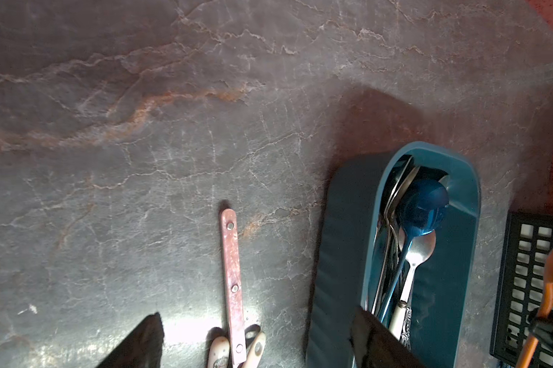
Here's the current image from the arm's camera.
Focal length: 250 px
How far left or right of the fingertips is the pink handle at (x=232, y=271)? Round it.
left: 2 cm

How much more forward travel do the fingers need to be level with the pink handle at (x=232, y=271)? Round it.
8 cm

